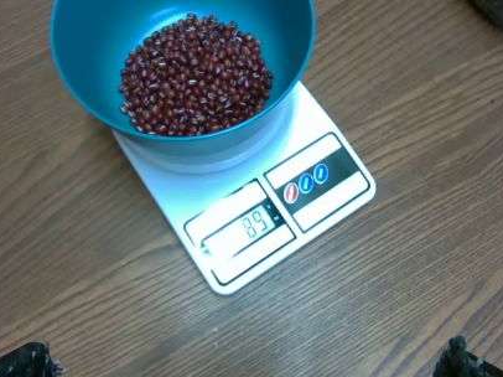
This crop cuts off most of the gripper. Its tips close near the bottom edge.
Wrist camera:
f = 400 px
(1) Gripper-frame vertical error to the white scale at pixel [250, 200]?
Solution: It's 4.8 centimeters down in the gripper's frame.
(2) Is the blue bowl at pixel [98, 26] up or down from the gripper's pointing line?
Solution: Move the gripper up.
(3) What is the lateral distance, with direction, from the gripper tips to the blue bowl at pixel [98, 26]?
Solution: That's 11.0 centimeters to the left.
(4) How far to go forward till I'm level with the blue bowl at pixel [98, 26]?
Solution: Approximately 25.1 centimeters.
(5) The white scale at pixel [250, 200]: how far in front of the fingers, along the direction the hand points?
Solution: The white scale at pixel [250, 200]: 21.6 centimeters.
